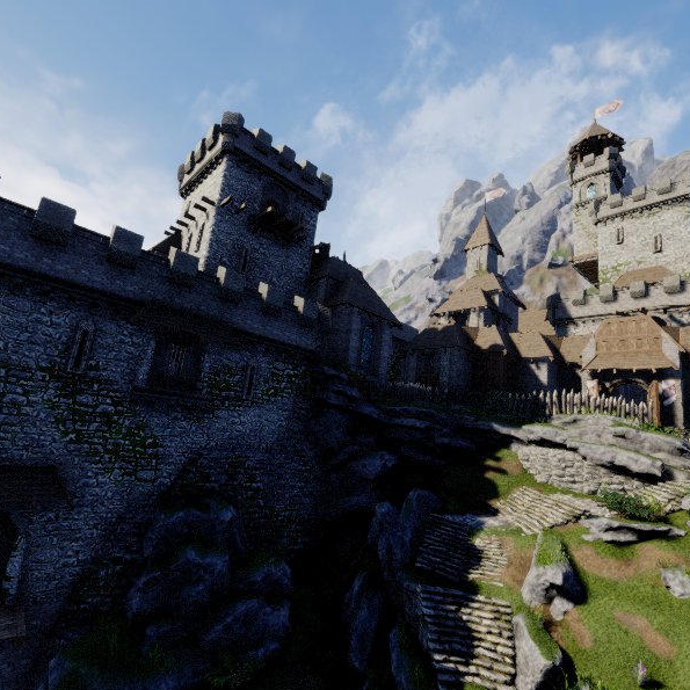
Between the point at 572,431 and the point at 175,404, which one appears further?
the point at 572,431

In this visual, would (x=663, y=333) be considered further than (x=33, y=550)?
Yes

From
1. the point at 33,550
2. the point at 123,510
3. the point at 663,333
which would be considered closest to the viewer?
the point at 33,550

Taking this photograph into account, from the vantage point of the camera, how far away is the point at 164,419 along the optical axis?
20291 millimetres

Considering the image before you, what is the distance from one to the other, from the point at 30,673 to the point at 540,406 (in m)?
33.4

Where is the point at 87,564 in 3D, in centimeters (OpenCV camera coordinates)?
(-1229, 1043, 1750)

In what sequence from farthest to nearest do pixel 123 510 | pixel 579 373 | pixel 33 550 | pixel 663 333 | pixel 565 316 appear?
pixel 565 316, pixel 579 373, pixel 663 333, pixel 123 510, pixel 33 550

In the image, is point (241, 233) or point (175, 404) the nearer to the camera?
point (175, 404)

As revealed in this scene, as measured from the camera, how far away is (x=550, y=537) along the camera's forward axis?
18.6 meters

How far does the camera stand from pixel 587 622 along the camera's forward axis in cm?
1501

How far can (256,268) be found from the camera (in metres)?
31.3

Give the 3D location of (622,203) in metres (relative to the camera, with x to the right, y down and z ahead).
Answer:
(37.98, -19.44, 51.53)

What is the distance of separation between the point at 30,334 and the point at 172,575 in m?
12.7

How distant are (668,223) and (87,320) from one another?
63.0 m

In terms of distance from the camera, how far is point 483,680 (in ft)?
46.3

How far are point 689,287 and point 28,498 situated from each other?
190 ft

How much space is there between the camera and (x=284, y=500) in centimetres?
2433

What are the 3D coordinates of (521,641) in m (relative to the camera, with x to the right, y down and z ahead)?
(6.92, 11.70, 14.76)

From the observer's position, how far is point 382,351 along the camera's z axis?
32586 millimetres

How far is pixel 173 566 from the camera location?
16913 mm

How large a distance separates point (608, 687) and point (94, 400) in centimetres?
2384

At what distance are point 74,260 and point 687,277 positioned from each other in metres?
60.8

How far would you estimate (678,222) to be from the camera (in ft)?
154
